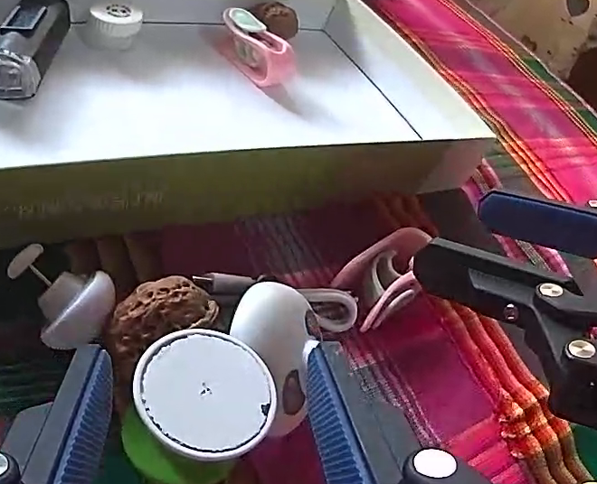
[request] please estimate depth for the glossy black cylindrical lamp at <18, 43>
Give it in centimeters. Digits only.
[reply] 19.4
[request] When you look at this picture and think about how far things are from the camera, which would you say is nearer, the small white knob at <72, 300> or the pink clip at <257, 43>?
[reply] small white knob
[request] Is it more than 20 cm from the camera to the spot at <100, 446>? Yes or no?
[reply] No
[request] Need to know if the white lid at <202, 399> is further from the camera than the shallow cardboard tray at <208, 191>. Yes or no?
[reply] No
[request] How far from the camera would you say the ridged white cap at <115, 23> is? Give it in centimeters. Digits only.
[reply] 23.5
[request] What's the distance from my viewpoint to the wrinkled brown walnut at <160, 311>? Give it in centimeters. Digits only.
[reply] 13.9
